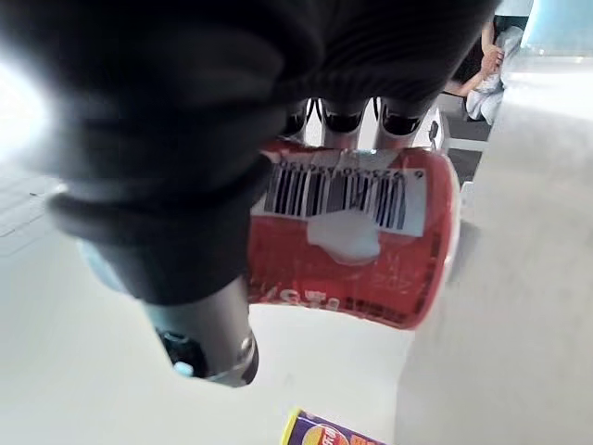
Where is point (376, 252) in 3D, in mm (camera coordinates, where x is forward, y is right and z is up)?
(87, 27, -6)

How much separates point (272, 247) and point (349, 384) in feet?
2.495

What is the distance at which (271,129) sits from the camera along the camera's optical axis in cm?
5.9

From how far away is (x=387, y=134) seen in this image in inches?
5.02

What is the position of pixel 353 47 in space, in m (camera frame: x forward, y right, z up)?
(0.063, 0.015, 0.042)

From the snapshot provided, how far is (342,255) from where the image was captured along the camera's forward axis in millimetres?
89

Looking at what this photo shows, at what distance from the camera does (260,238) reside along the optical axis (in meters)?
0.091

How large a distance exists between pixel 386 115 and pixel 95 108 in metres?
0.107

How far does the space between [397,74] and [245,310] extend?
0.247 feet

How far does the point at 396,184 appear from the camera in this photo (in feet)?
0.294

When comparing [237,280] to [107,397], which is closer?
[237,280]

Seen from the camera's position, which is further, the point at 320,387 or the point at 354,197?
the point at 320,387

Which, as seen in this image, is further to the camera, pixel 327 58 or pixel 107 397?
pixel 107 397

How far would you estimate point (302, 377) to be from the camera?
730 millimetres

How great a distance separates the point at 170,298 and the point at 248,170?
3.5 cm

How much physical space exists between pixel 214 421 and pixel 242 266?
761 millimetres

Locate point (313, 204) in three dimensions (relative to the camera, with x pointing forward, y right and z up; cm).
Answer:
(9.1, 0.8, 0.9)

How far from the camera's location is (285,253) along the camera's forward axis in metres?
0.090

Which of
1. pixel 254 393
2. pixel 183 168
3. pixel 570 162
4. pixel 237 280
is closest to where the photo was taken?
pixel 183 168

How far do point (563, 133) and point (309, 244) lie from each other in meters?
0.363

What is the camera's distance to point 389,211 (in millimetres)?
88

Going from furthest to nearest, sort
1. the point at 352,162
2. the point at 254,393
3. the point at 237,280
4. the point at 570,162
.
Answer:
the point at 254,393 > the point at 570,162 > the point at 352,162 > the point at 237,280

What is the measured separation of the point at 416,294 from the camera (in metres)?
0.088
